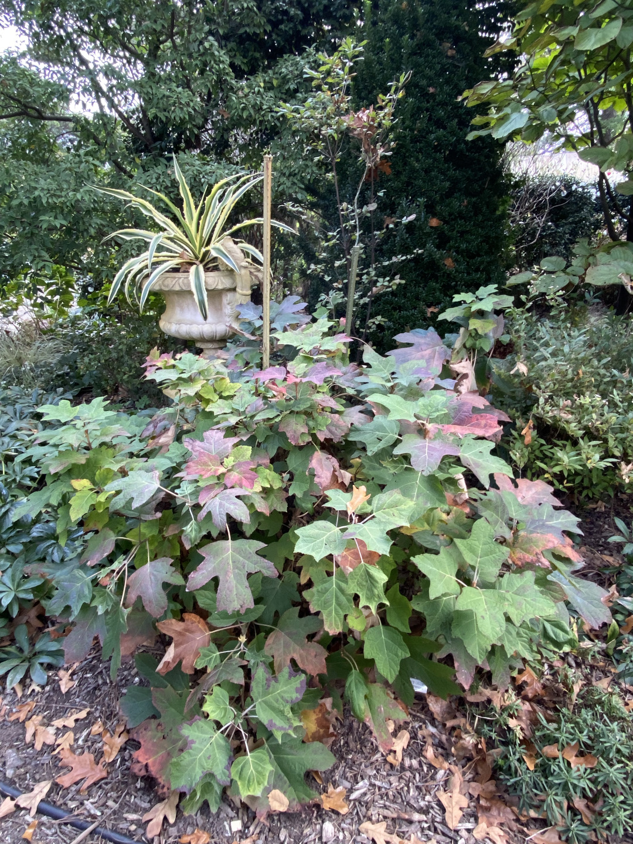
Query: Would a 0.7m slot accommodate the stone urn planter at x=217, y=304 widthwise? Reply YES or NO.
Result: YES.
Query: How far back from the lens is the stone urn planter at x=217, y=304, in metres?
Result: 2.65m.
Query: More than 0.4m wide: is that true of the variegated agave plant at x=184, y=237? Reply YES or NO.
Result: YES.
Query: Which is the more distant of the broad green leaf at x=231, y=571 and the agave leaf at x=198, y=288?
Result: The agave leaf.
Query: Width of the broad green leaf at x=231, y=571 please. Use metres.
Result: 0.19m.
